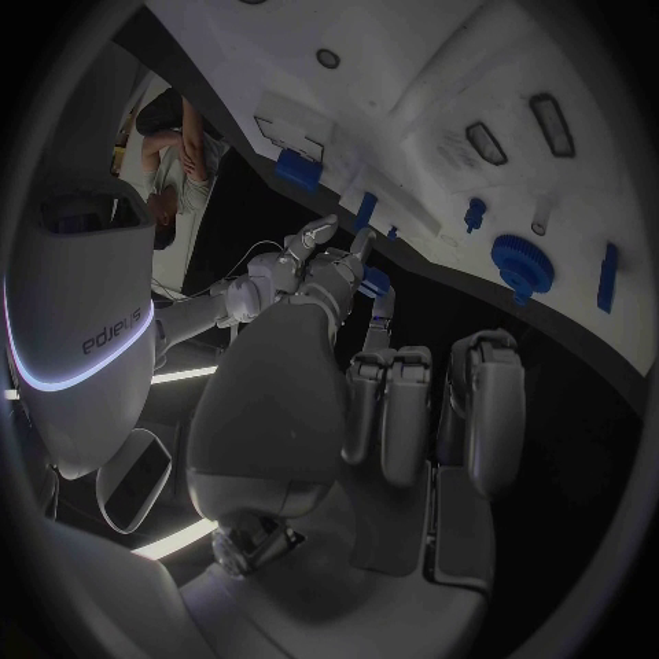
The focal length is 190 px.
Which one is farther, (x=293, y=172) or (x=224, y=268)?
(x=224, y=268)

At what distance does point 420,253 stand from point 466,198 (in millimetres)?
238

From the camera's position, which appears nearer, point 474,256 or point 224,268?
point 474,256

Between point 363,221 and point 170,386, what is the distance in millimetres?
3092

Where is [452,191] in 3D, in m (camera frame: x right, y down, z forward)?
(0.088, -0.081, 0.104)

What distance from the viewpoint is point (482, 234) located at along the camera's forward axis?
0.437 feet

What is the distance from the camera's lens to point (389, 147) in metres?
0.12

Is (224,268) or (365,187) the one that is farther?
(224,268)

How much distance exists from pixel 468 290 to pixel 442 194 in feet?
0.97

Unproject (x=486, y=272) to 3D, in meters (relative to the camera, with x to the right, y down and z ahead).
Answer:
(0.208, -0.062, 0.194)

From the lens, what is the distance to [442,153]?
0.08 m

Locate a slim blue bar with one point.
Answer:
(604, 275)

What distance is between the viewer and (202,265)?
1.05 metres

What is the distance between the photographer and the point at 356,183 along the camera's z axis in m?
0.19

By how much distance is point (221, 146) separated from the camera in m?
0.79

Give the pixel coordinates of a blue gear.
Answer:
[522,265]

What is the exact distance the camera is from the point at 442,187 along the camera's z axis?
10.8 cm

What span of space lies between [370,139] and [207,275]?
1.28m

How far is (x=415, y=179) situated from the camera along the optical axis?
0.442ft
